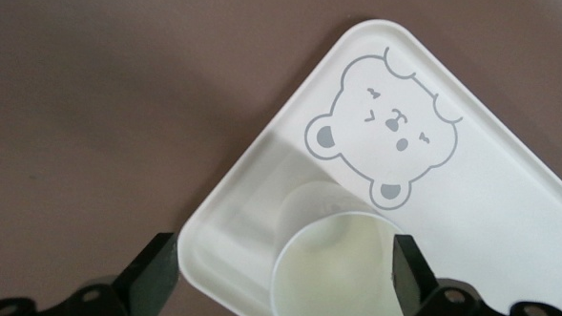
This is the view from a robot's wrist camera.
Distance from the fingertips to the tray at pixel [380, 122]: 0.13 m.
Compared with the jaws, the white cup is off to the right.
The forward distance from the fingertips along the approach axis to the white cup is 0.05 m.
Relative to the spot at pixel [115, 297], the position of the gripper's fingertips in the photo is higher.
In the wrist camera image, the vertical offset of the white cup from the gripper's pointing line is 0.05 m down.
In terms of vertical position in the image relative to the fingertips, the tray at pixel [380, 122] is further up.
